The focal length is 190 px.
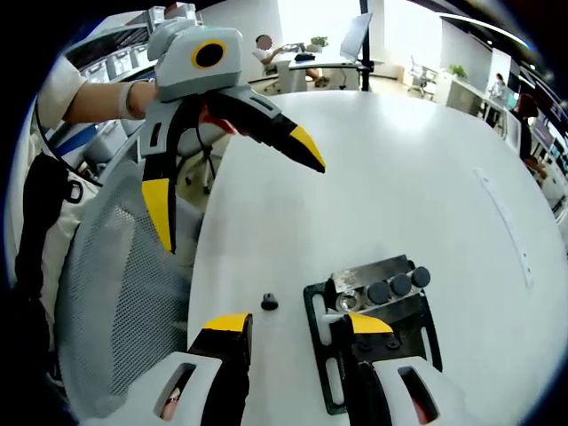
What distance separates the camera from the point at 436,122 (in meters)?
0.39

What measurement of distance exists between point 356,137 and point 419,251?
26.4cm

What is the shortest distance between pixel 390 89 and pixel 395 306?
412.9 cm

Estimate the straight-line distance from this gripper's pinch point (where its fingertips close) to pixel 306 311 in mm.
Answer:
68

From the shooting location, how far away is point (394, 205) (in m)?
0.25

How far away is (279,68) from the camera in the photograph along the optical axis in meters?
1.81

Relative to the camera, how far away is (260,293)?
8.00 inches

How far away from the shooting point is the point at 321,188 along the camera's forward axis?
27.7 centimetres

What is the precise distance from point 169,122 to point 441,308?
333 mm

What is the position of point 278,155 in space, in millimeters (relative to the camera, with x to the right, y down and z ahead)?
(-27, -130, 333)

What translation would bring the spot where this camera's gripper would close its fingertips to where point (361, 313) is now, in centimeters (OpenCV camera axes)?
(5.5, 1.3, 1.5)

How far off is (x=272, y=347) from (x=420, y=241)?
0.23m

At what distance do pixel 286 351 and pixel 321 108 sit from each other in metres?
0.54

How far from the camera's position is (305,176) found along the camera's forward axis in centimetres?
29.5

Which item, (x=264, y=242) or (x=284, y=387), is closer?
(x=284, y=387)

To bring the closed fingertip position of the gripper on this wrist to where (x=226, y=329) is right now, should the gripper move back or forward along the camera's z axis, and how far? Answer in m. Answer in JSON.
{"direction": "back", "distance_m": 0.046}

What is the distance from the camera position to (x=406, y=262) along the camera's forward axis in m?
0.16

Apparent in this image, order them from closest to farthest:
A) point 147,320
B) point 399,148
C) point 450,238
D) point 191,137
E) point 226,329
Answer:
point 226,329
point 147,320
point 450,238
point 399,148
point 191,137

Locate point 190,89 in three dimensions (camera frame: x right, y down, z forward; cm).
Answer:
(-8.6, -11.4, 10.9)

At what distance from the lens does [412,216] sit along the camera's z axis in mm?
233

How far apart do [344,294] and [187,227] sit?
0.24 metres

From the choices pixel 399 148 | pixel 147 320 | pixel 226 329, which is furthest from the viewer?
pixel 399 148

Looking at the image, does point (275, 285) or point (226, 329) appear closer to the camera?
point (226, 329)

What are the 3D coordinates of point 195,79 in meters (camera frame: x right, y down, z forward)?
(-0.078, -0.118, 0.102)

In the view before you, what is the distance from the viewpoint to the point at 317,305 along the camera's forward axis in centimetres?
18.7

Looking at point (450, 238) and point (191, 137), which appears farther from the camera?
point (191, 137)

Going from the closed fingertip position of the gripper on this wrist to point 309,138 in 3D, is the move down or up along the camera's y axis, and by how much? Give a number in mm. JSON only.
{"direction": "up", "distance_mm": 144}
